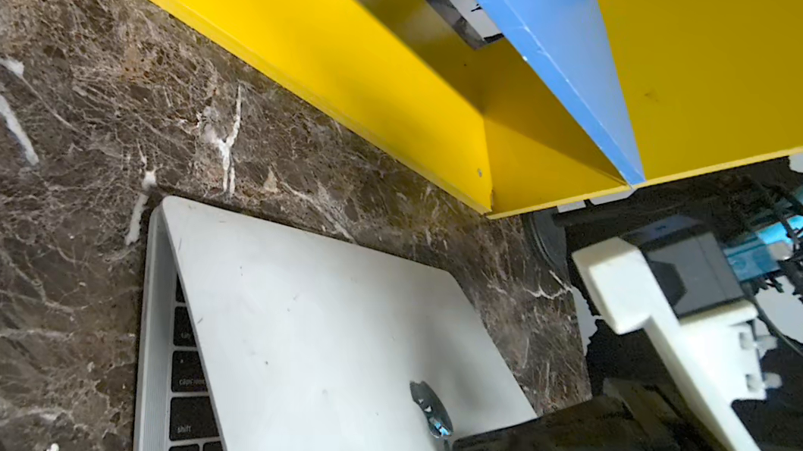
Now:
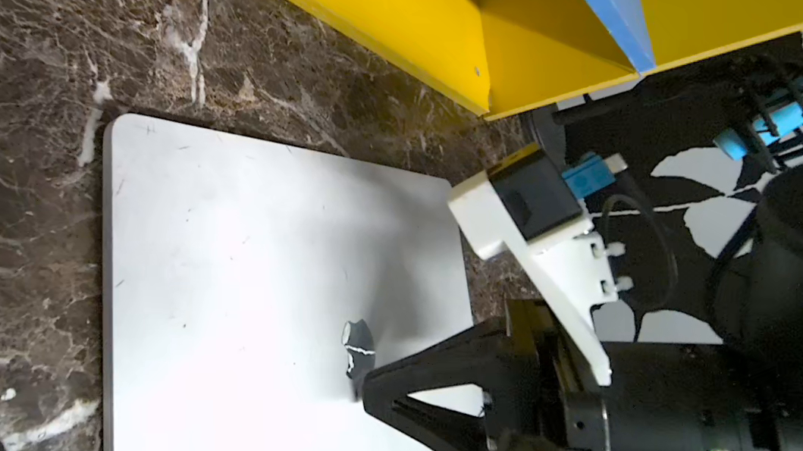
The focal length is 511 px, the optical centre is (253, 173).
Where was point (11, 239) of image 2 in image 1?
[66, 306]
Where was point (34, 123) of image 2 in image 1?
[92, 205]
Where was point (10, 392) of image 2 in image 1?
[54, 447]
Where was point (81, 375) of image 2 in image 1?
[114, 437]
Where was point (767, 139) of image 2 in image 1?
[756, 255]
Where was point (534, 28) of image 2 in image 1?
[533, 136]
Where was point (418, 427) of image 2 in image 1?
moved
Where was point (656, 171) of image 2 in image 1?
hidden
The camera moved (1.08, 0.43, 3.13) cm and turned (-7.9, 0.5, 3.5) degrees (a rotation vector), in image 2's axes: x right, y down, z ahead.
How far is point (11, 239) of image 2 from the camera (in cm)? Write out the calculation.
Same point in image 1: (66, 306)
Lens distortion: small, but non-square pixels can throw off triangulation
Estimated depth ≈ 18.6 cm
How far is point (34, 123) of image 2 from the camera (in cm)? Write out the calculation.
Same point in image 1: (92, 205)
Lens distortion: small
Corrected for the turn = (92, 205) rotated by (7.9, -0.5, -3.5) degrees = (87, 144)
Parallax in x = 87 - 34 = 53 px
Pixels from centre = 87 - 253 = -166 px
Depth = (focal length * move right - pixels from centre * move ahead) / parallax = (511 * 1.08 - (-166) * 3.13) / 53 = (551.88 - (-519.58)) / 53 = 1071.46 / 53 = 20.2 cm
